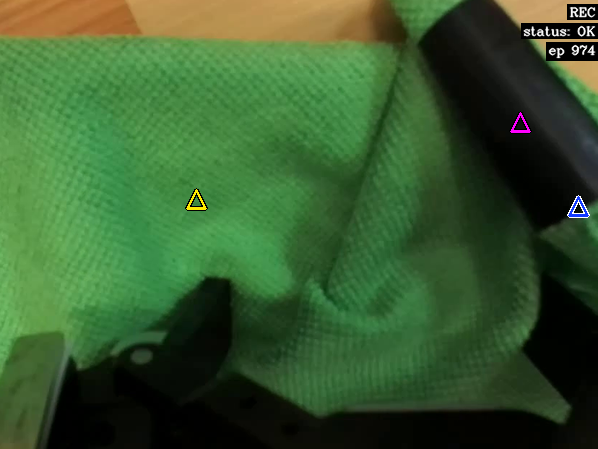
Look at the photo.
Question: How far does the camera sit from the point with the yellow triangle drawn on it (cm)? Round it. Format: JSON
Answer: {"result_cm": 14}

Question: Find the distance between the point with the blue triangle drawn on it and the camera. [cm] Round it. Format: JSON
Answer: {"result_cm": 11}

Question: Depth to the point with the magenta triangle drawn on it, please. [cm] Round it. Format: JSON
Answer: {"result_cm": 12}

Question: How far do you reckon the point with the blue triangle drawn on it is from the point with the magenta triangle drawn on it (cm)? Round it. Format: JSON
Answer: {"result_cm": 2}

